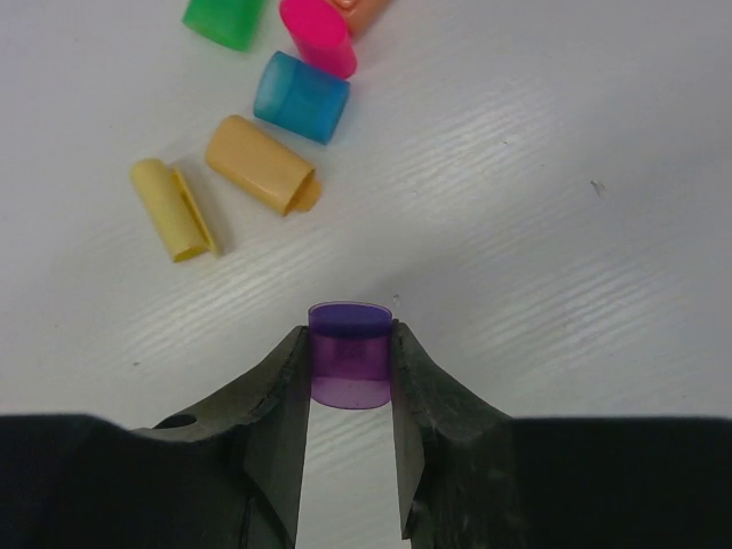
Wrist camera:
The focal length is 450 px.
Query: Tell which is farther away: the loose cap near 259,165 or the purple cap near 349,326.
Result: loose cap
Query: From where this photo was taken, how far away is the worktop near 571,229? Answer in m. Number only.
Result: 0.180
Query: how long the loose cap near 259,165 is? Answer in m. Number only.
Result: 0.046
